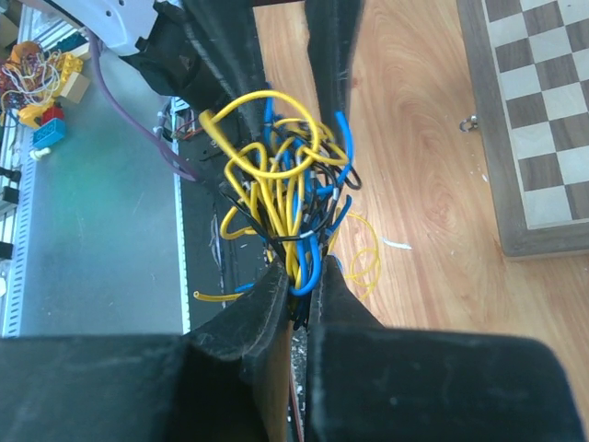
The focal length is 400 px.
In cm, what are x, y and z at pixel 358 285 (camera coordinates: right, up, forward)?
(6.6, -6.7, 40.3)

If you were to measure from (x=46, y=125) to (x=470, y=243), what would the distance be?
75.8 centimetres

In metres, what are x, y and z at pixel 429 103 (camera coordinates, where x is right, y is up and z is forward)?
(0.147, 0.127, 0.420)

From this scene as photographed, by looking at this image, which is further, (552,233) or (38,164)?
(38,164)

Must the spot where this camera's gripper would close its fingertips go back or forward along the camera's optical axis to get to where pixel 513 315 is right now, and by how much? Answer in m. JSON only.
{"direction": "forward", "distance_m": 0.179}

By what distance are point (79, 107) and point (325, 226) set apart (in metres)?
0.782

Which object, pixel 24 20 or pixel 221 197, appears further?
pixel 24 20

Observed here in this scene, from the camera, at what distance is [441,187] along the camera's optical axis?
1.277 feet

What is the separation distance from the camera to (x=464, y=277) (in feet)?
1.167

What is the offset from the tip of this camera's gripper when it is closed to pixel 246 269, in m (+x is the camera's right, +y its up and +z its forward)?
(-0.059, -0.040, 0.324)

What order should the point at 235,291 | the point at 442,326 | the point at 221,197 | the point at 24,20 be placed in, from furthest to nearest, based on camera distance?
the point at 24,20, the point at 221,197, the point at 235,291, the point at 442,326

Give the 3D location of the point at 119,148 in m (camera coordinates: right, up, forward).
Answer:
(-0.285, 0.118, 0.657)

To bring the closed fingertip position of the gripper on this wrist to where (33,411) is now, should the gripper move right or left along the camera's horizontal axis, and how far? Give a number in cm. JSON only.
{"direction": "left", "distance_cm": 2.2}

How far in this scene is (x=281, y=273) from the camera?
121 mm

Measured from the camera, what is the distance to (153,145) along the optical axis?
2.029 ft

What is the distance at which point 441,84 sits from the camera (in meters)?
0.420

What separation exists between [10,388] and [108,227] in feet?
2.091

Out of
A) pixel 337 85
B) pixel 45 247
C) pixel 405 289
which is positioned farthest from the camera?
pixel 45 247

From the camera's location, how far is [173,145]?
1.959 ft

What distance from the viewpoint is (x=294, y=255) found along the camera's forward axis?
12.3cm

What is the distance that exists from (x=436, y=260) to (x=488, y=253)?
4.6cm

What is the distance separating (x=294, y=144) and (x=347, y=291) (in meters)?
0.051

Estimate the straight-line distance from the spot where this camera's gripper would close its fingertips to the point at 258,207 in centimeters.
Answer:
3.3

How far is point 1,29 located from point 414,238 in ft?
10.006

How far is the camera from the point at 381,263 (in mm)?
398

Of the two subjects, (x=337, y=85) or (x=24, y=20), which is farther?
(x=24, y=20)

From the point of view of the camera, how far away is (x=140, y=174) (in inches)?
24.13
